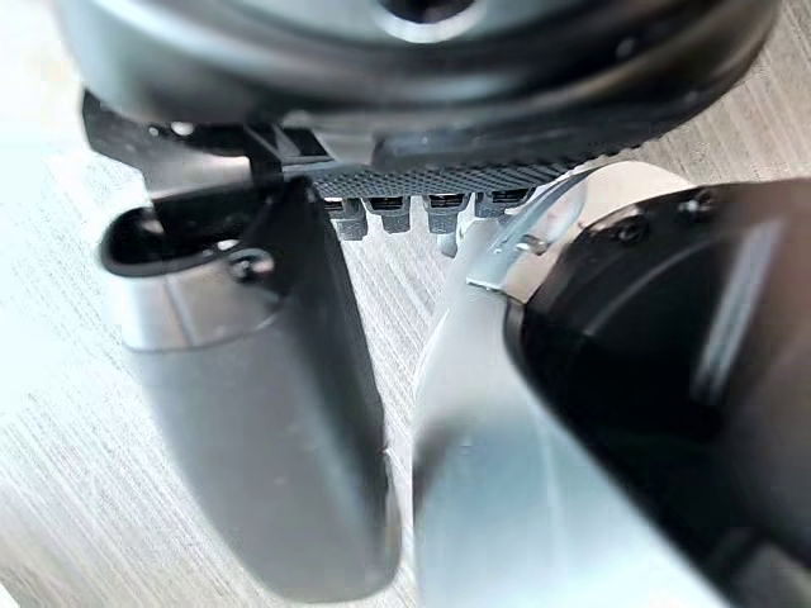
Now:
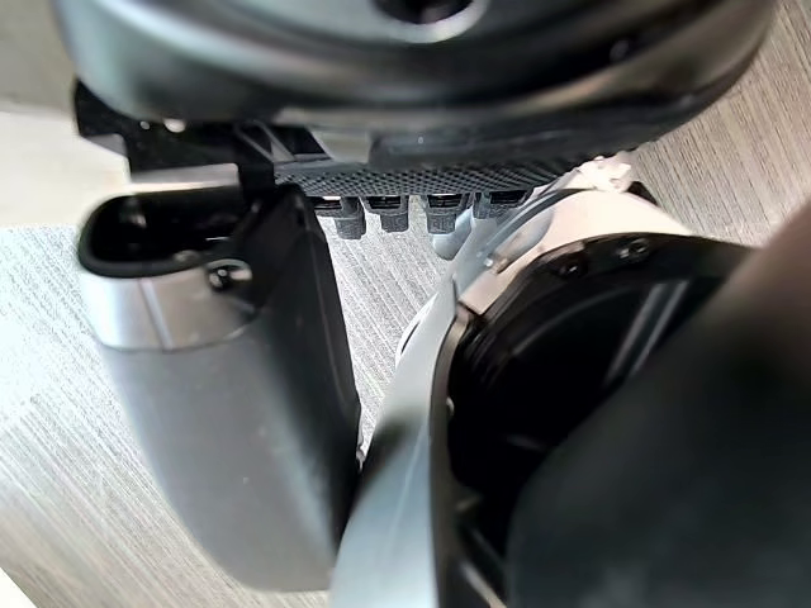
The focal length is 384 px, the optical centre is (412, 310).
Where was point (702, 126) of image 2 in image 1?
[706, 119]
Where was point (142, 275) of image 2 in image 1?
on the gripper
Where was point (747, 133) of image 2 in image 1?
[751, 124]
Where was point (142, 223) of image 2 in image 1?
on the gripper
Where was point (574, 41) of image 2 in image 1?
on the gripper
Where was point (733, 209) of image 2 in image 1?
hidden
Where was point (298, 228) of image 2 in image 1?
on the gripper
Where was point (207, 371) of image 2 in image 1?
moved
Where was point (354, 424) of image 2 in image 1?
on the gripper
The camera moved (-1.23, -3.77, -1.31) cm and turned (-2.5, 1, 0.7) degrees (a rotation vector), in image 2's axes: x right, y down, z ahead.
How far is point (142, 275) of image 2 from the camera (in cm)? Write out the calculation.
Match in image 1: it moves with the camera, so can't triangulate
Depth ≈ 4.4 cm
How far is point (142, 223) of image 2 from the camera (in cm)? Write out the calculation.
Match in image 1: it moves with the camera, so can't triangulate
Depth ≈ 5.4 cm
